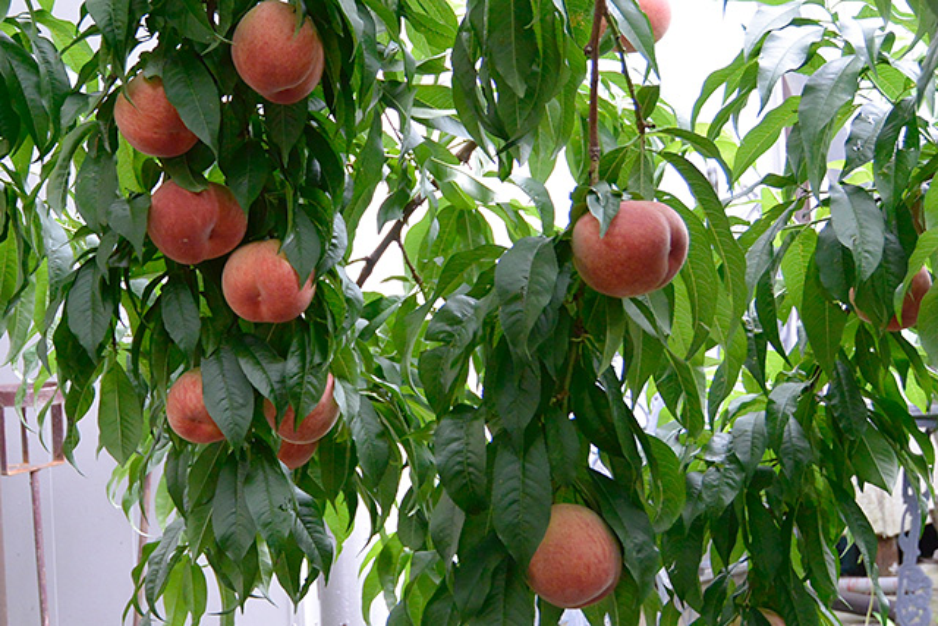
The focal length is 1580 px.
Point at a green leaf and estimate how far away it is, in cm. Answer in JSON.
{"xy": [718, 232], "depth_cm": 106.9}
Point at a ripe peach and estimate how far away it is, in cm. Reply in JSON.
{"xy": [630, 249], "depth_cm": 97.2}
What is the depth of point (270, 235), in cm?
118.6
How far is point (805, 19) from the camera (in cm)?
128.7
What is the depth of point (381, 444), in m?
1.25
